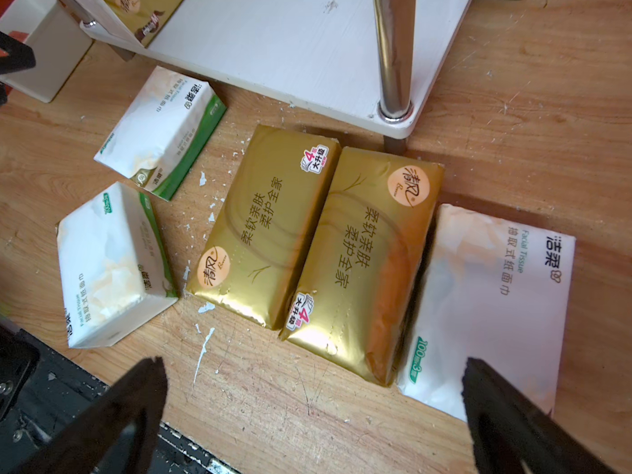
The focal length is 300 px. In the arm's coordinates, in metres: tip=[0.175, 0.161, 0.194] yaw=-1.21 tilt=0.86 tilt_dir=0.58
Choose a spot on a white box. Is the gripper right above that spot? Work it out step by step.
White box: at (497, 298)
Going straight down, the gripper lands at: (360, 354)
Error right in the image: about 0.093 m
Error up in the image: about 0.033 m
Image right, in the arm's axes = (cos(yaw), sin(yaw)) = (cos(-1.21), sin(-1.21)) = (0.353, -0.936)
Image up, in the arm's axes = (-sin(yaw), cos(yaw)) = (0.936, 0.353)
Move = error right * image right + error up * image up = 0.093 * (0.353, -0.936) + 0.033 * (0.936, 0.353) = (0.064, -0.075) m
New position = tip + move = (0.175, 0.161) + (0.064, -0.075) = (0.239, 0.086) m
Distance to move = sqrt(0.064^2 + (-0.075)^2) = 0.099 m
Lined up (within 0.02 m)? 0.099 >= 0.02, so no
